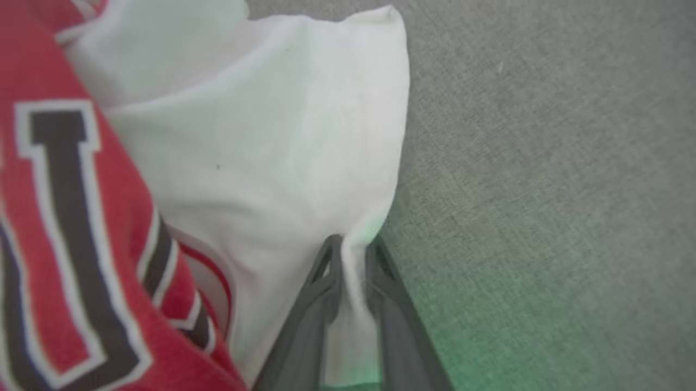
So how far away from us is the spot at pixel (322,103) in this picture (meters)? 0.102 meters
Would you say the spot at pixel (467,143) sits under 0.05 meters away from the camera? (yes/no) No
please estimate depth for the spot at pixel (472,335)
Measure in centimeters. 8.7 centimeters
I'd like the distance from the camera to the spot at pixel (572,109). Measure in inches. 3.7 inches
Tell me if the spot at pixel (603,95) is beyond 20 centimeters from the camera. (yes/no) No
